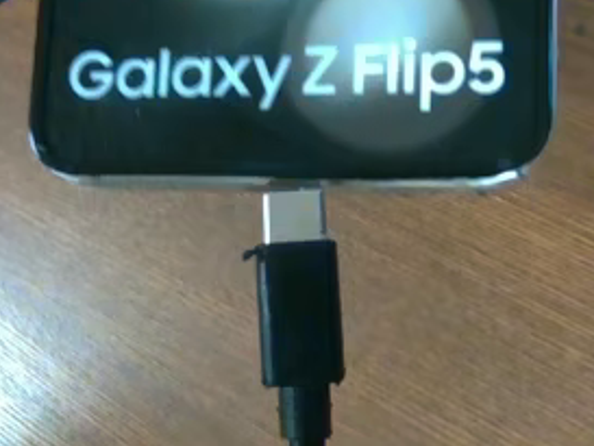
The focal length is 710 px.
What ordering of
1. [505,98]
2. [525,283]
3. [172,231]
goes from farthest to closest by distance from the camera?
[172,231]
[525,283]
[505,98]

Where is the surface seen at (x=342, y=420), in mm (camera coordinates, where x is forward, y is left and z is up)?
(300, -20, -85)

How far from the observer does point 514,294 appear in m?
0.295

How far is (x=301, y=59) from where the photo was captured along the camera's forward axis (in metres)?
0.083

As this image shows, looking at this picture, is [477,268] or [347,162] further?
[477,268]

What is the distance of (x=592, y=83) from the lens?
309mm

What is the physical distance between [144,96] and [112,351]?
0.893ft

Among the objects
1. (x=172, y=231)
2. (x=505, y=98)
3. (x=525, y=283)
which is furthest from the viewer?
(x=172, y=231)

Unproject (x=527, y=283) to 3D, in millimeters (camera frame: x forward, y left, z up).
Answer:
(294, -97, -26)

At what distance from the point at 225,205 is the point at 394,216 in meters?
0.082

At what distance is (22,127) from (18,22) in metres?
0.065

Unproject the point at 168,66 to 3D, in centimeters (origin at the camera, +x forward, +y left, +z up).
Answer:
(8.5, 1.5, 1.8)

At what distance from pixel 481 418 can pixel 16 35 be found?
1.053 ft

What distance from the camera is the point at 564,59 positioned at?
1.035ft

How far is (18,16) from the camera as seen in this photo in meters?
0.408

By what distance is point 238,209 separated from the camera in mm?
339

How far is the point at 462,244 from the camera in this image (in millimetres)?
306

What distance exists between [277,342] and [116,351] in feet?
0.872

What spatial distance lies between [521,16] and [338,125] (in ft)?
0.079

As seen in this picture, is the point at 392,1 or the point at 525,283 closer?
the point at 392,1

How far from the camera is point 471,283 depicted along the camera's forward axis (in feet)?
0.986

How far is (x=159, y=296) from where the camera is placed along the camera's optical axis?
33.8 cm

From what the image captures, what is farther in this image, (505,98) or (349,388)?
(349,388)
